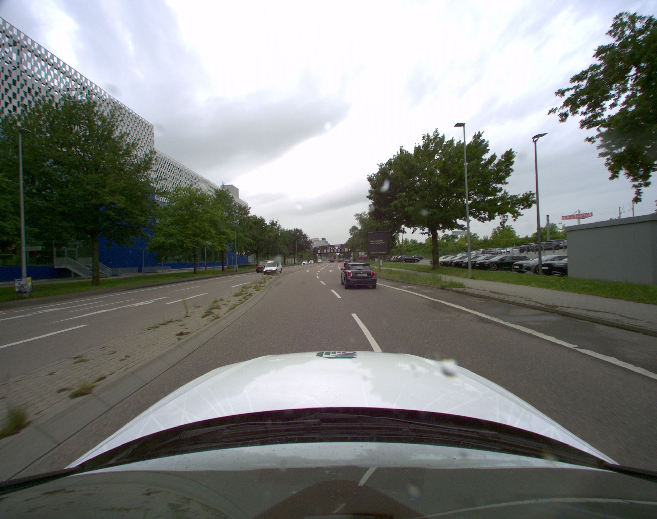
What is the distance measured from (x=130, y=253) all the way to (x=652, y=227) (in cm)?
5861

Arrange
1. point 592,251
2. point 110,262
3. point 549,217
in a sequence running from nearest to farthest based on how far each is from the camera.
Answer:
point 592,251 → point 110,262 → point 549,217

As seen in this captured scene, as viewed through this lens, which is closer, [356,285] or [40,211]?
[356,285]

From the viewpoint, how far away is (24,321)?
8.46 m

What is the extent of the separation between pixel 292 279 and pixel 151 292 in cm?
974

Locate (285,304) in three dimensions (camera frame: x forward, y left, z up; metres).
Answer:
(8.72, 1.68, -1.63)

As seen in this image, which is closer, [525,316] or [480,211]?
[525,316]

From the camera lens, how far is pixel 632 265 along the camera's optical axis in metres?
10.2

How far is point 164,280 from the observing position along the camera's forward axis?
2665 centimetres

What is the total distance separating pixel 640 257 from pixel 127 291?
29.3 m

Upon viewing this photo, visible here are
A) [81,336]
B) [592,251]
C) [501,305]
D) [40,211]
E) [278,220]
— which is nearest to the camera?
[81,336]

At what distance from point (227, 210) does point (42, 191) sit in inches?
1021

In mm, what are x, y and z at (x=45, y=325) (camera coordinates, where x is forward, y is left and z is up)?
(7494, 8766, -2014)

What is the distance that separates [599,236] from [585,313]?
27.6ft

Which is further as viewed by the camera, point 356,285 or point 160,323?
point 356,285

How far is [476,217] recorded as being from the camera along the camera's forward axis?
21.4 m

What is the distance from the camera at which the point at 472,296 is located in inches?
390

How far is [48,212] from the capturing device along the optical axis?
61.9 feet

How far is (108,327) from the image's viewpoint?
657 cm

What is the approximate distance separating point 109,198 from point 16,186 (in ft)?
16.4

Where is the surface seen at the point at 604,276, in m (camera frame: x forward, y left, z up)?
(11.27, -12.46, -0.84)

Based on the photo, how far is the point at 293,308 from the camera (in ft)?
26.0

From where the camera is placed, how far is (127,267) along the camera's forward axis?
42.5m
